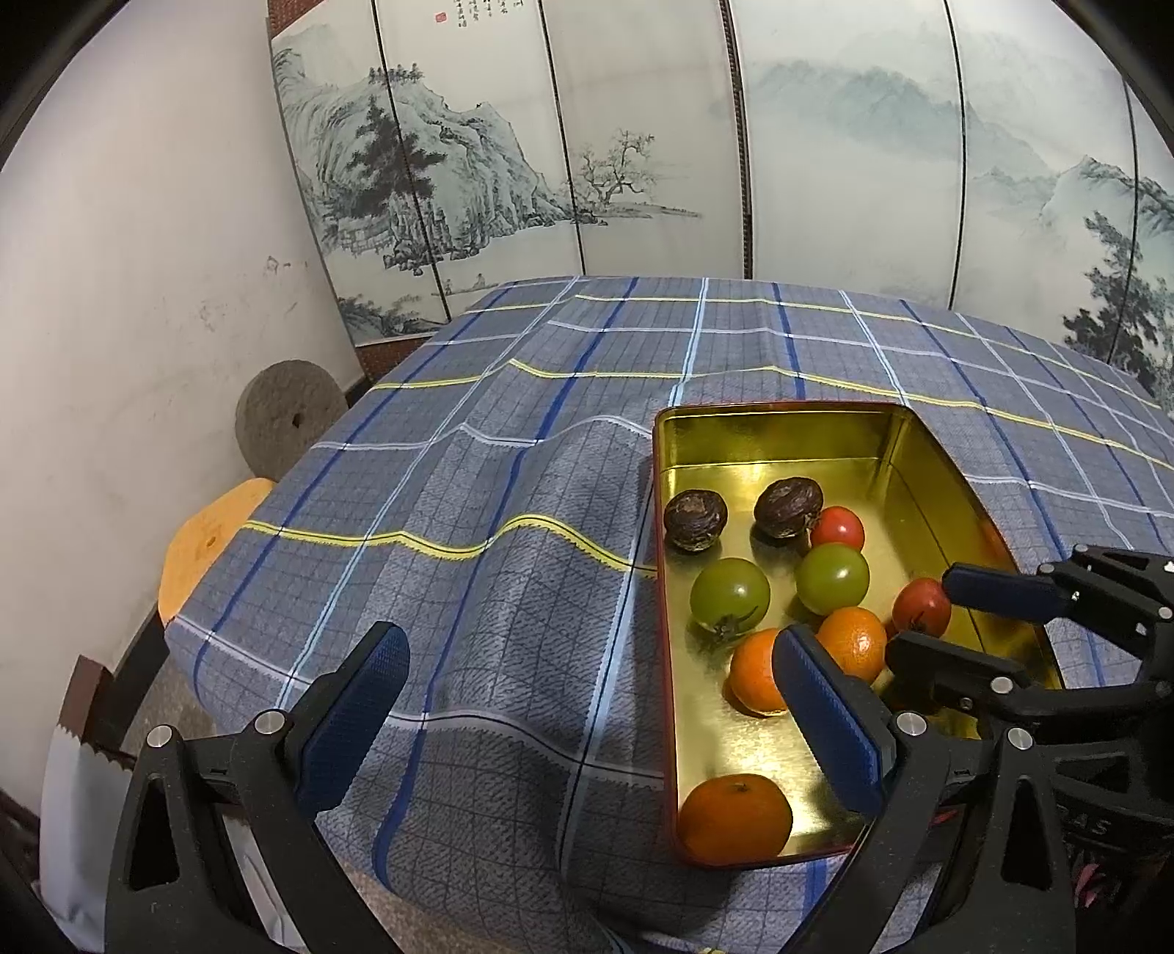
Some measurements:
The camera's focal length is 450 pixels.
gripper aperture needed for the dark brown round fruit at pixel (695,514)?
(A) 0.03 meters
(B) 0.07 meters
A

Depth estimate for the gold tin tray, please.
(A) 0.16 meters
(B) 0.27 meters
B

what is distance of the dark brown round fruit at pixel (695,514) to the camera
(A) 0.23 meters
(B) 0.39 meters
A

How far off is the orange fruit at pixel (752,674) from the dark brown round fruit at pixel (695,514)?
(A) 0.35 meters
(B) 0.18 meters
(C) 0.09 meters
(D) 0.67 meters
C

